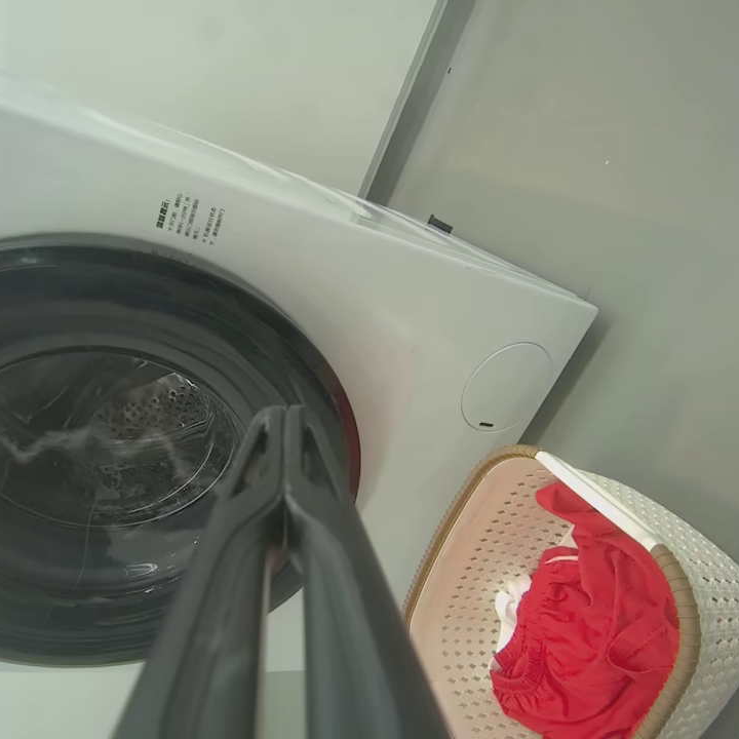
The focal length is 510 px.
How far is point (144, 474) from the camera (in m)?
0.545
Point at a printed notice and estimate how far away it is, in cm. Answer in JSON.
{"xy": [190, 219], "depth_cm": 38.7}
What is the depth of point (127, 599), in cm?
57.0
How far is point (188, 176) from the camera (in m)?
0.373
